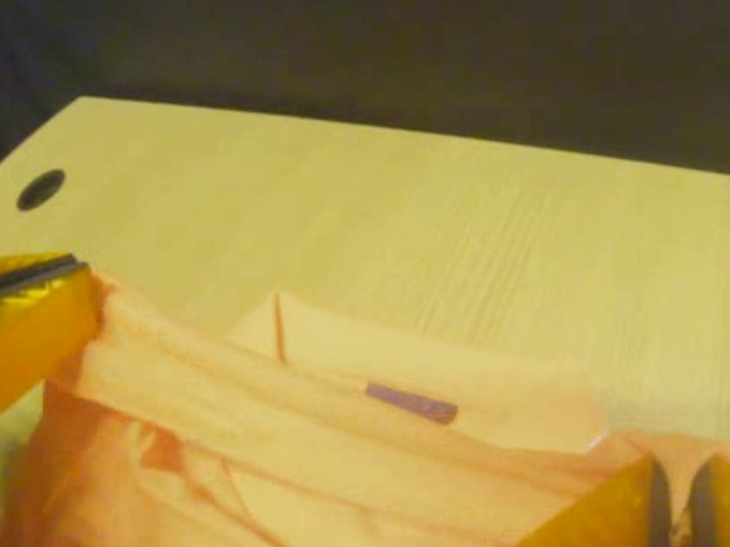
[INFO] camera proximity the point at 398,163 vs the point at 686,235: the point at 686,235
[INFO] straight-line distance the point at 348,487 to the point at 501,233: 155 millimetres
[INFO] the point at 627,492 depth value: 115 millimetres
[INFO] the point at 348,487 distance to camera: 201 millimetres
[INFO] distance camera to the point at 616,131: 294 millimetres
